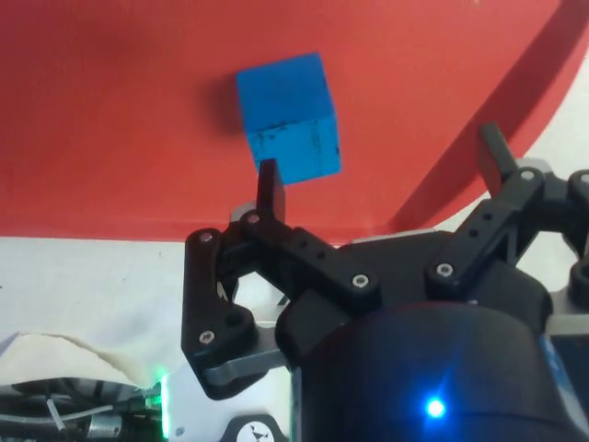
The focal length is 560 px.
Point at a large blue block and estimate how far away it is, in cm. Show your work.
Location: (285, 100)
Opposite edges: (275, 63), (304, 179)
Apparent size = √((304 − 275)² + (179 − 63)²) = 120 px
True size ≈ 6.6 cm
Depth = focal length × true size ÷ apparent size = 560 × 6.6 ÷ 120 = 30.8 cm
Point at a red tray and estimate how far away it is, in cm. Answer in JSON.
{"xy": [123, 145], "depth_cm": 35.1}
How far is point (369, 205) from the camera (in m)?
0.456
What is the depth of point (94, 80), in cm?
30.7
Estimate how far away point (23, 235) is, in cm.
39.0
